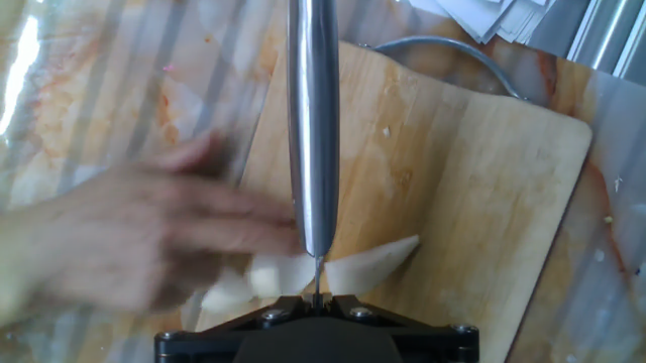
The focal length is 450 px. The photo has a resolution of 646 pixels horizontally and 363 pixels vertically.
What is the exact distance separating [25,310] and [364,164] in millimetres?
225

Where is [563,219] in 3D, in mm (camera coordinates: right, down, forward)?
(187, 33, 360)

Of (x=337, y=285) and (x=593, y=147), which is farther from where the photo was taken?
(x=593, y=147)

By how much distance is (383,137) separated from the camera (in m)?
0.327

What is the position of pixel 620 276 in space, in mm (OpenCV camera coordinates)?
(239, 81, 372)

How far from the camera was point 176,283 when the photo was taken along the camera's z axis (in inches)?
10.63

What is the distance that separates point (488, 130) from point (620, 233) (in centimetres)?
14.6

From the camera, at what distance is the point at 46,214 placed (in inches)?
10.02

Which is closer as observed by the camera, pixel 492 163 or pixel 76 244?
pixel 76 244

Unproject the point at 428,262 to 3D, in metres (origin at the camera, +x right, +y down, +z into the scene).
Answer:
(0.077, 0.064, 0.343)

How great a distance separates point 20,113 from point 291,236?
0.212m

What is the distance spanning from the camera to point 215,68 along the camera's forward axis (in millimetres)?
327

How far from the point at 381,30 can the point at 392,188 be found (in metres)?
0.114

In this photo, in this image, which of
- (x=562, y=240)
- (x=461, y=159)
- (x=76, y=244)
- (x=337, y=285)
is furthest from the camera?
(x=562, y=240)

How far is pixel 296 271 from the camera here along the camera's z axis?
1.042ft

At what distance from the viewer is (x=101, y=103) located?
32.6cm

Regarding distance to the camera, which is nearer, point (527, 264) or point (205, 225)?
point (205, 225)

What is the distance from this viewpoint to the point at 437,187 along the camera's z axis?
0.335 m

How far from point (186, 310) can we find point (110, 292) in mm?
105

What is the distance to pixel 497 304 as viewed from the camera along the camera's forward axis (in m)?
0.351

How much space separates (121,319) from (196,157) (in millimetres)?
148

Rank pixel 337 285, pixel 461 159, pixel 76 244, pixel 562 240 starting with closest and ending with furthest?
1. pixel 76 244
2. pixel 337 285
3. pixel 461 159
4. pixel 562 240

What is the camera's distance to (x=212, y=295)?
1.086ft
